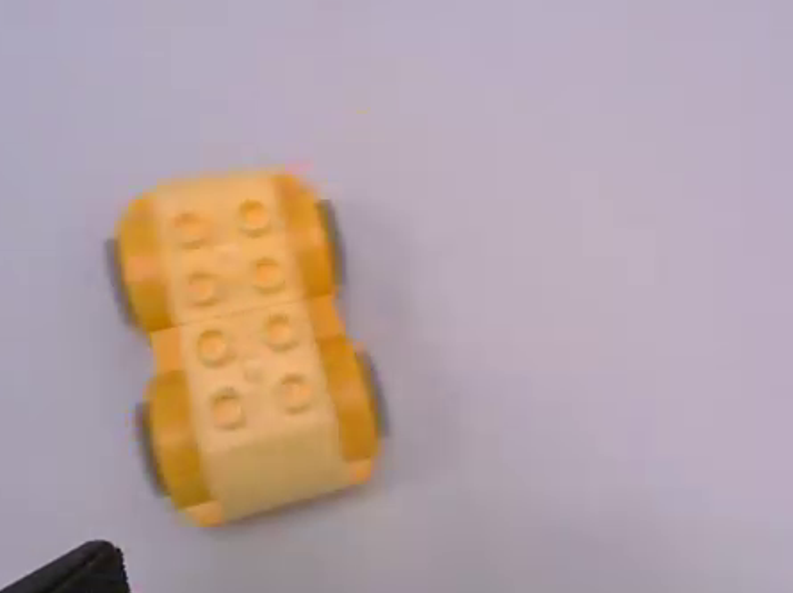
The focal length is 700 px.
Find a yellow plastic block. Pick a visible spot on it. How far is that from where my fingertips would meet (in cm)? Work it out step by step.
Where the fingertips would meet: at (463, 577), depth ≈ 9.5 cm
Yellow plastic block: at (261, 406), depth ≈ 16.7 cm
Forward = object depth − fingertip depth = 16.7 − 9.5 = 7.2 cm
Right of the fingertips ≈ -4.8 cm
Down from the fingertips ≈ -1.4 cm
Distance = √(forward² + right² + down²) = √(7.2² + (-4.8)² + (-1.4)²) = 8.8 cm
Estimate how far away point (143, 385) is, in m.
0.201
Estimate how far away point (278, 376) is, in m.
0.168
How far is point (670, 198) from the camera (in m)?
0.257
